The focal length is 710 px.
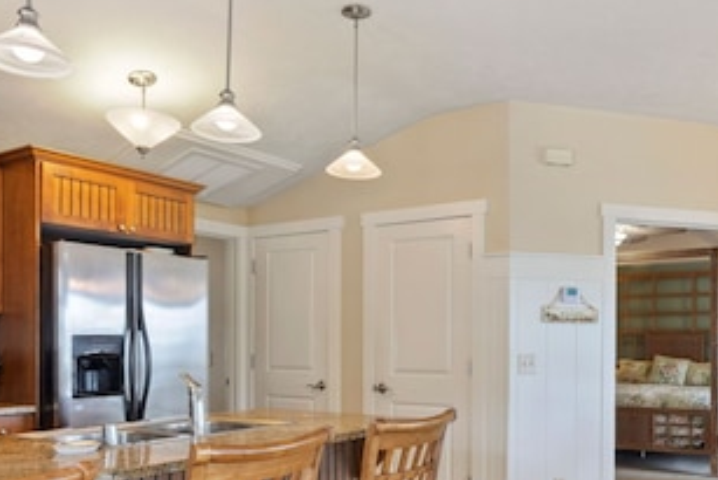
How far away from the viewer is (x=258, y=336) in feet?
18.0

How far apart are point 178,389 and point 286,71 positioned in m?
1.99

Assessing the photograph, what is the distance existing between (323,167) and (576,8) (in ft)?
7.66

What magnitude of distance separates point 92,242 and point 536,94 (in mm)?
2760

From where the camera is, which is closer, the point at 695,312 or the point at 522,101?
the point at 522,101

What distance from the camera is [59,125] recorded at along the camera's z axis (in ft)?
13.9

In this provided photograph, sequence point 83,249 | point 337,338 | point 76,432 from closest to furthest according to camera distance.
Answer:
point 76,432
point 83,249
point 337,338

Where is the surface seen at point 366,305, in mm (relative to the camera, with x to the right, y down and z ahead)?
(65, 462, 4853)

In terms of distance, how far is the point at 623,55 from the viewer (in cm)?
376

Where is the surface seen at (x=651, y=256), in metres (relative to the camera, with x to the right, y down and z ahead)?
(3.20, 0.18, 7.42)

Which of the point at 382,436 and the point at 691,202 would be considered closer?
the point at 382,436

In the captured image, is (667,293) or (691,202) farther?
(667,293)

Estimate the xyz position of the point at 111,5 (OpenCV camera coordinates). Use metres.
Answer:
(-1.07, -1.00, 3.50)

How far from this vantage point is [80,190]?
14.1 feet

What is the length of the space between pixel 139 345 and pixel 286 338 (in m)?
1.27

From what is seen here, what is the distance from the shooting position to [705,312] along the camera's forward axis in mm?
7934

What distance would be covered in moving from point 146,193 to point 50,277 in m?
0.86

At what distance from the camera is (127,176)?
4.53m

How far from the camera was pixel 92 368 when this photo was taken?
13.4ft

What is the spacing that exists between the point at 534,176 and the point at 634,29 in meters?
1.15

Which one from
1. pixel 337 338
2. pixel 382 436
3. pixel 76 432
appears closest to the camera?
pixel 382 436

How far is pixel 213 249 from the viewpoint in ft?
20.7

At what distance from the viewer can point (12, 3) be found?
11.1 ft
